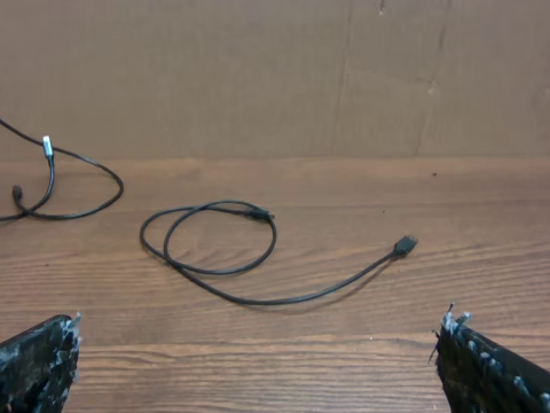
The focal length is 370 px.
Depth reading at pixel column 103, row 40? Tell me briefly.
Approximately 521 millimetres.
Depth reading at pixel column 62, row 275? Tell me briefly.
Approximately 356 millimetres.
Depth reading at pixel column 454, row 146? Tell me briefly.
Approximately 646 millimetres.
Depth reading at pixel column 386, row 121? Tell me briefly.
Approximately 614 millimetres.
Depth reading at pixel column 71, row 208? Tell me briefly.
Approximately 467 millimetres.
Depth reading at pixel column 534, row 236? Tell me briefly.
Approximately 441 millimetres.
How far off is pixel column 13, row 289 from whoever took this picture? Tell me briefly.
Approximately 338 millimetres.
